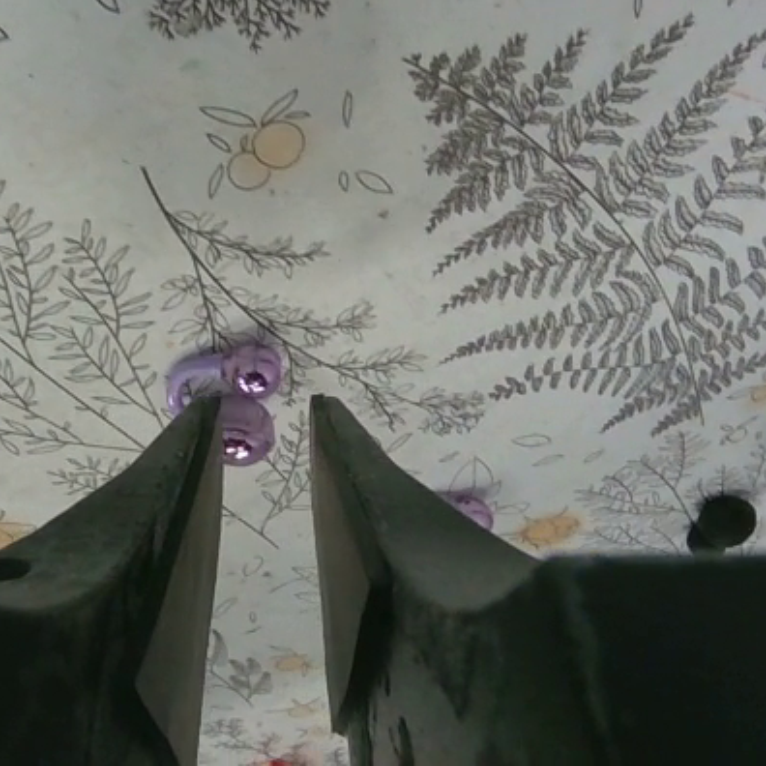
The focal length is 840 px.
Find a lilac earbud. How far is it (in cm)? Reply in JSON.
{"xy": [246, 368], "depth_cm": 18.8}
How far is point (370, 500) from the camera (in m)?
0.09
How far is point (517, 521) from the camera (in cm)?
26.6
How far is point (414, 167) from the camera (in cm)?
16.3
